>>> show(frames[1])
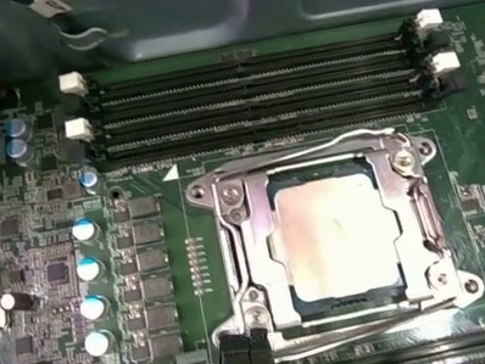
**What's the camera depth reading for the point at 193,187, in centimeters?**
19.2 cm

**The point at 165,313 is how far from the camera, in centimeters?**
17.3 cm

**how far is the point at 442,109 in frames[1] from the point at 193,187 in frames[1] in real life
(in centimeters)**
11.0 cm

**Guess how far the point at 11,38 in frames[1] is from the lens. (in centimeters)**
17.4 cm

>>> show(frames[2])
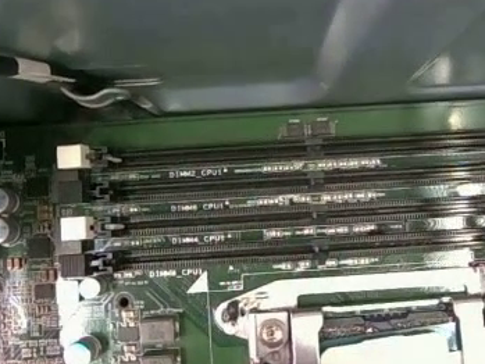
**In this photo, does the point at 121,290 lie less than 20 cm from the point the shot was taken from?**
yep

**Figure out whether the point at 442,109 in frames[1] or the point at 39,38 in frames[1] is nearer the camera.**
the point at 39,38 in frames[1]

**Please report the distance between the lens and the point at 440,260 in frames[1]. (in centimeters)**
18.4 cm

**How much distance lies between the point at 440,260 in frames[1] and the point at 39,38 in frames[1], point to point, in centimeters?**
17.3 cm

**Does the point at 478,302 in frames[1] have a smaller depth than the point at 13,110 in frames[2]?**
nope

